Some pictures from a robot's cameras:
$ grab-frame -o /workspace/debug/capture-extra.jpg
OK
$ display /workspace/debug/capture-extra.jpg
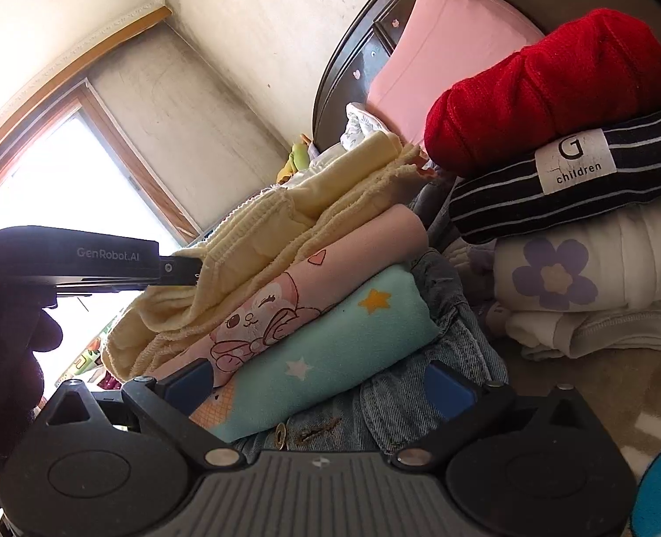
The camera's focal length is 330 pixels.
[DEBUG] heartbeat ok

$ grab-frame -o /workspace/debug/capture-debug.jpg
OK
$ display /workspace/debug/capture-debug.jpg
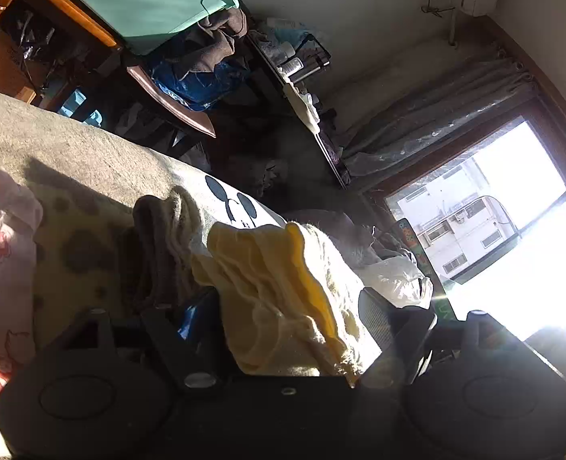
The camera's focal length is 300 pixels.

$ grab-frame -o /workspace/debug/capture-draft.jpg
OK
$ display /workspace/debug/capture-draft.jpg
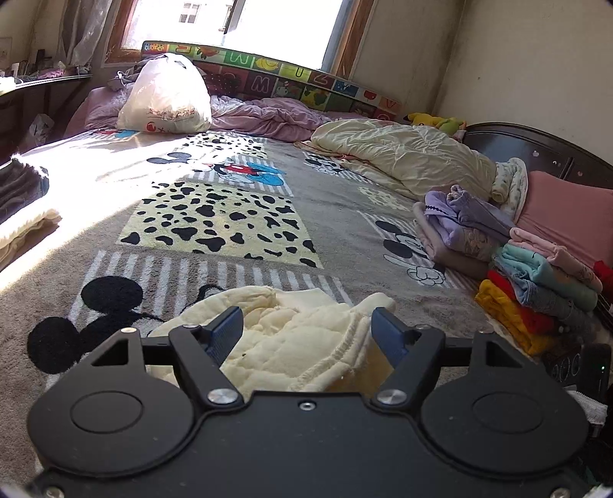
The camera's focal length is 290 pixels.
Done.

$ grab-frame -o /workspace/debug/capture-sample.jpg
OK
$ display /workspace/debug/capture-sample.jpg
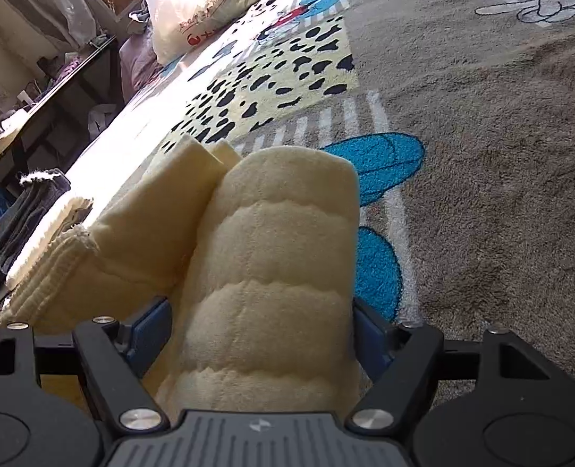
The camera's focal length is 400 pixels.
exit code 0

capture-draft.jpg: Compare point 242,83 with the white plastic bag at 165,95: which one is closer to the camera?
the white plastic bag at 165,95
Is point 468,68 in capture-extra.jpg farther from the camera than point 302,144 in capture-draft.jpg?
no
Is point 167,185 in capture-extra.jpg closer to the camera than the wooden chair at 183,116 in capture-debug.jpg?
no
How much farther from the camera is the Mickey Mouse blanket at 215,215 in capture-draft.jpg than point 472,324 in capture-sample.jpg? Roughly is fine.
0.3 m
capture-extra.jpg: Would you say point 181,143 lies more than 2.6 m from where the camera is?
no
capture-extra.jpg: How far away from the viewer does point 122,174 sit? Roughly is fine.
1.6 m
